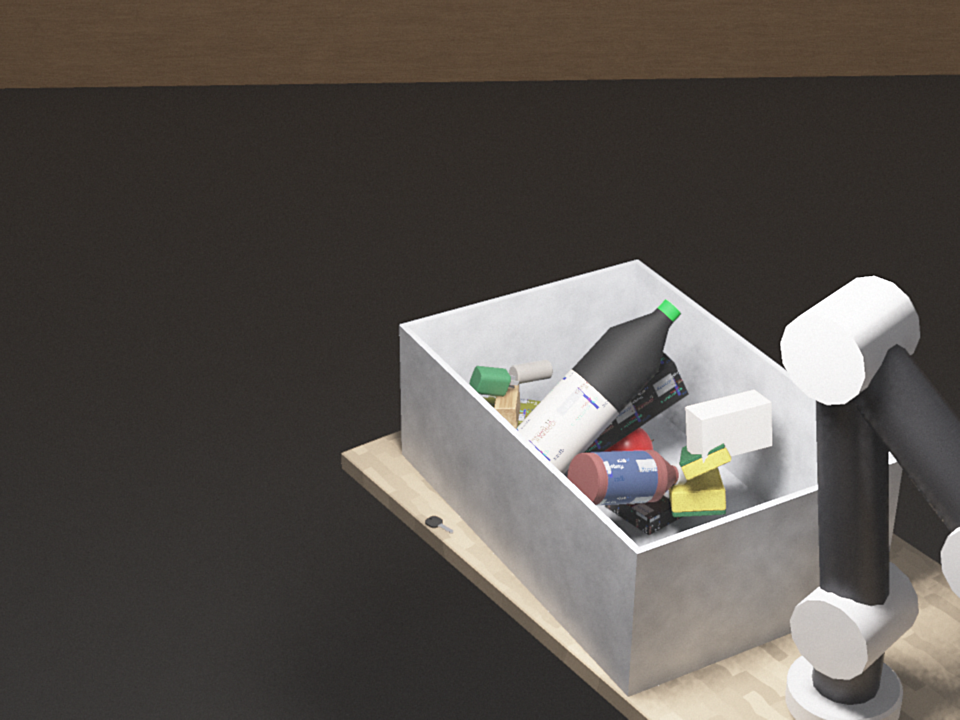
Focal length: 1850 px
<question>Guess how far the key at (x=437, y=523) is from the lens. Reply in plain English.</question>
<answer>The key at (x=437, y=523) appears at a camera distance of 8.4 feet.</answer>
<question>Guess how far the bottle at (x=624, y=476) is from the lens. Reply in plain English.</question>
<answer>The bottle at (x=624, y=476) appears at a camera distance of 7.9 feet.</answer>
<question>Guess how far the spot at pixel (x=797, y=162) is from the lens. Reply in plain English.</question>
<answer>The spot at pixel (x=797, y=162) appears at a camera distance of 17.8 feet.</answer>
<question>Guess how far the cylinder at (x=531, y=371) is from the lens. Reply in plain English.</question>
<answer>The cylinder at (x=531, y=371) appears at a camera distance of 8.5 feet.</answer>
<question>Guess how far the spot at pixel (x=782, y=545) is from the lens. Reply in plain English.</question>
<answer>The spot at pixel (x=782, y=545) appears at a camera distance of 7.4 feet.</answer>
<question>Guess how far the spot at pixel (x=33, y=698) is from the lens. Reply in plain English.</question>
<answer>The spot at pixel (x=33, y=698) appears at a camera distance of 11.2 feet.</answer>
